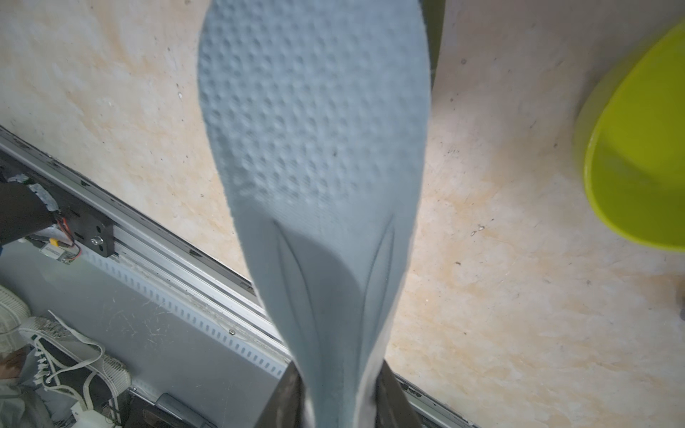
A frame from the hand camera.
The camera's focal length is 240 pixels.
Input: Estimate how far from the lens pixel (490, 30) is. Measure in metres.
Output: 0.146 m
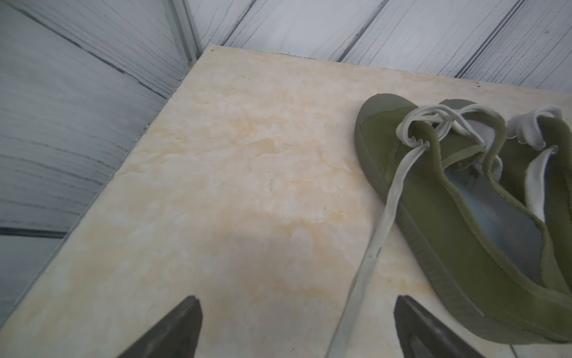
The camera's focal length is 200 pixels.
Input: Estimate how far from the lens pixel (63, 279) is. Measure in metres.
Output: 0.158 m
